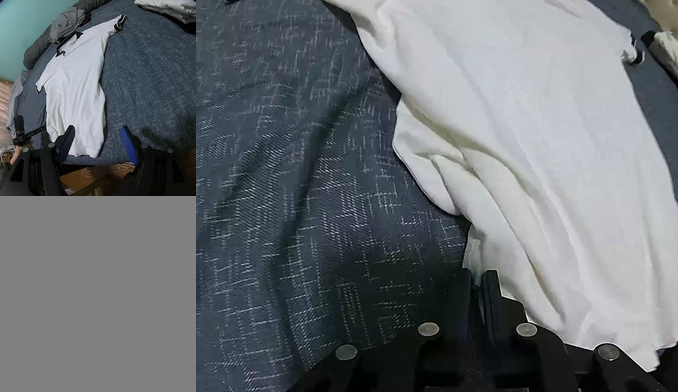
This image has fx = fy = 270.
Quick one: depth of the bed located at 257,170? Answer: Approximately 0.119 metres
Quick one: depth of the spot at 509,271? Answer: Approximately 0.119 metres
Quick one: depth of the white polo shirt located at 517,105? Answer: Approximately 0.176 metres
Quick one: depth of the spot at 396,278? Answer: Approximately 0.127 metres
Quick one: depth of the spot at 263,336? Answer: Approximately 0.092 metres
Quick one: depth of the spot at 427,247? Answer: Approximately 0.138 metres
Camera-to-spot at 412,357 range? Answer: Approximately 0.061 metres
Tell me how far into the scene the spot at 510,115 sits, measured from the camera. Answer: Approximately 0.168 metres
